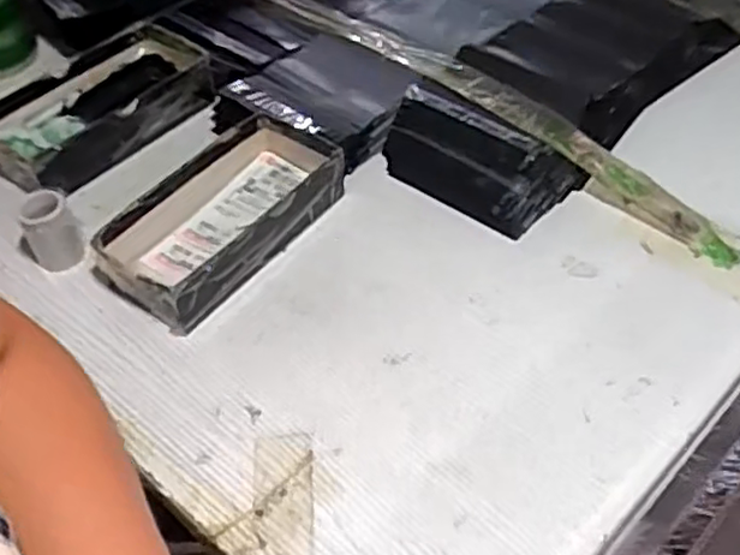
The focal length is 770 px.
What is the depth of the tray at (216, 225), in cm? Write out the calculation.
Edges: (126, 297), (310, 135)
Actual size ≈ 21.9 cm
Apparent size = √((310 − 126)² + (297 − 135)²) = 245 px
Distance from the camera = focal length × actual size / apparent size = 770 × 21.9 / 245 = 68.8 cm
